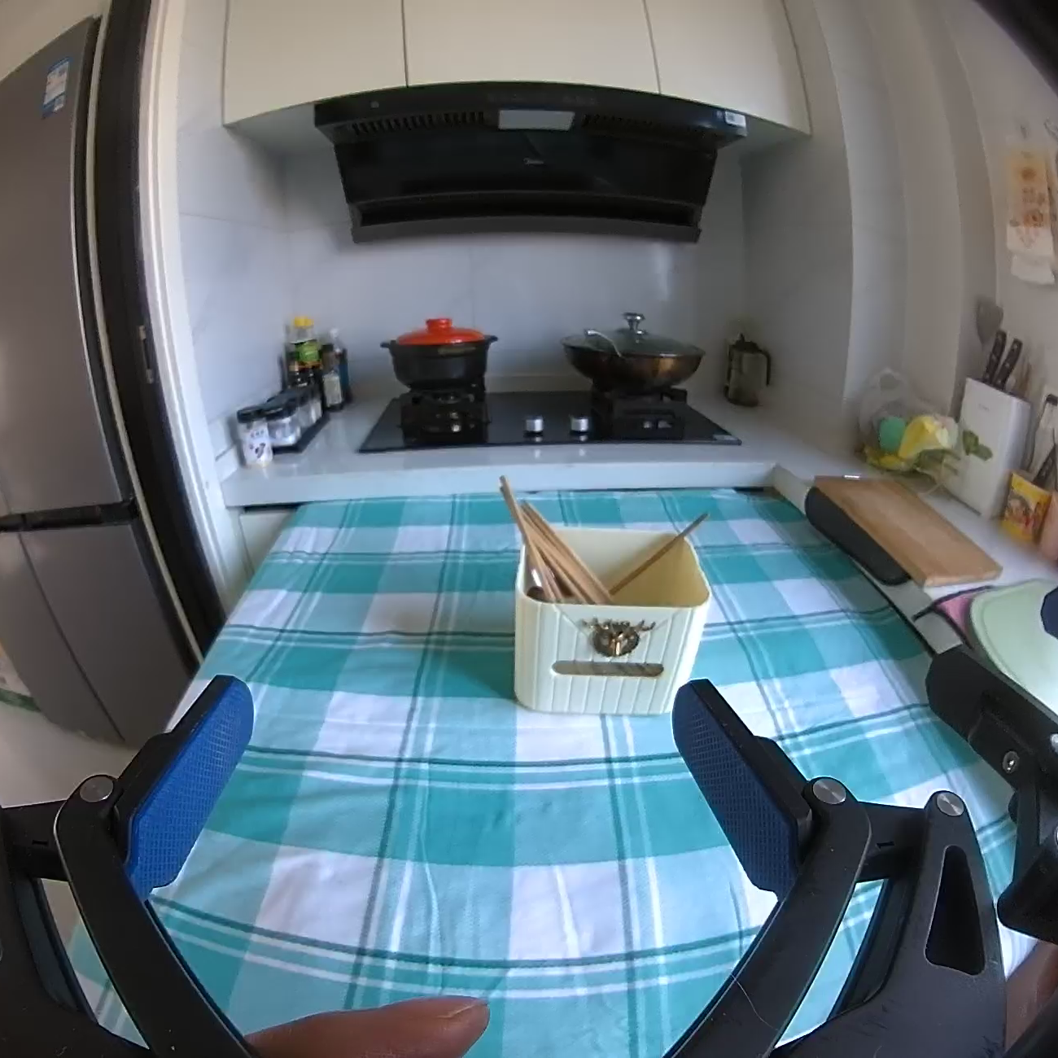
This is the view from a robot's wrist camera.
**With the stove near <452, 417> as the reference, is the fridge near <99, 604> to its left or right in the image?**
left

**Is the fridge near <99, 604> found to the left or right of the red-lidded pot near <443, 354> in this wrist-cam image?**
left

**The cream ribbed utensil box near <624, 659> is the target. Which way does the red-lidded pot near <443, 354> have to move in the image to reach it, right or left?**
right

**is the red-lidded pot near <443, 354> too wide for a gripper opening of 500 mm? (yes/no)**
No.

